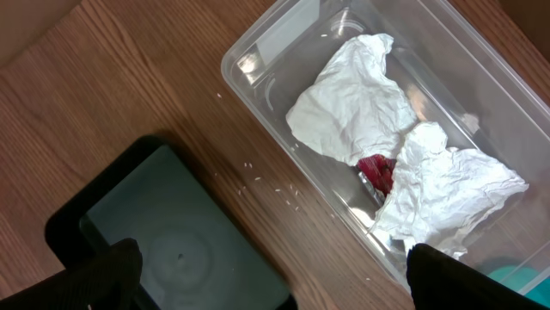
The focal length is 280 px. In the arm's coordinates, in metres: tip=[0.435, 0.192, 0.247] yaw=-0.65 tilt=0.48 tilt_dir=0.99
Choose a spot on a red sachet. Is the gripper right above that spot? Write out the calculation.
Red sachet: pixel (376, 166)
Going straight down, the gripper lands at: (282, 188)
Offset right in the image ≈ 0.105 m
Offset up in the image ≈ 0.029 m
Image right, in the arm's axes = (cos(yaw), sin(yaw)) = (cos(-0.65), sin(-0.65)) = (0.796, -0.605)
Image up, in the arm's axes = (-sin(yaw), cos(yaw)) = (0.605, 0.796)
Move = offset right × image right + offset up × image up = 0.105 × (0.796, -0.605) + 0.029 × (0.605, 0.796) = (0.101, -0.040) m
New position = tip + move = (0.435, 0.192) + (0.101, -0.040) = (0.536, 0.152) m
Distance to move = √(0.101² + (-0.040)²) = 0.109 m
Lined up (within 0.02 m)? 0.109 ≥ 0.02, so no
